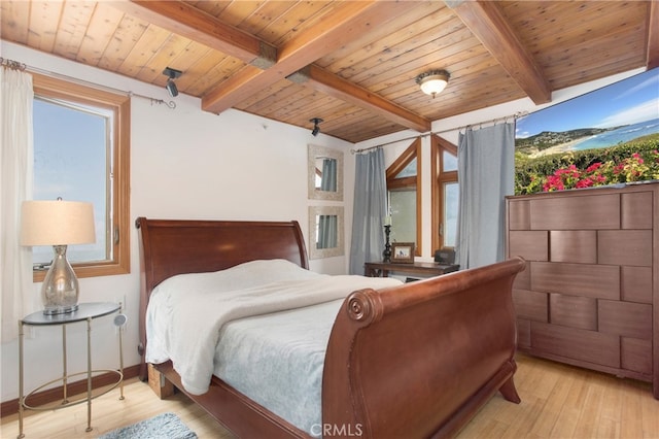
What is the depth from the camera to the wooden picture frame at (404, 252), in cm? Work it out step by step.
Opposite edges: (391, 252), (414, 252)
Physical size across the line of sight ≈ 29.8 cm
Size in the image = 414 - 391 = 23 px
Focal length ≈ 320 px
Distance = focal length * physical size / size in the image = 320 * 29.8 / 23 = 414.6 cm
